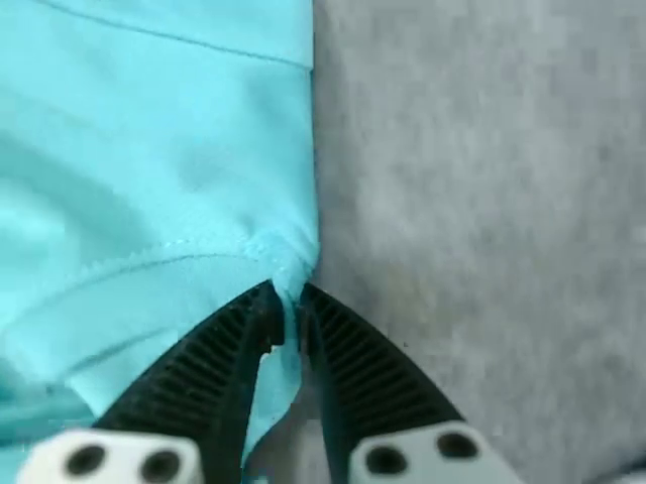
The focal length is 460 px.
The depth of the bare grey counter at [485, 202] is 12.9 cm.
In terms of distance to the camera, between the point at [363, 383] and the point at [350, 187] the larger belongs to the point at [350, 187].
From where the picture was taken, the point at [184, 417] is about 8.5 cm away.
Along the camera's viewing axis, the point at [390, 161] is 12.4 cm out.
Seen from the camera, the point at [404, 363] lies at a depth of 9.9 cm.
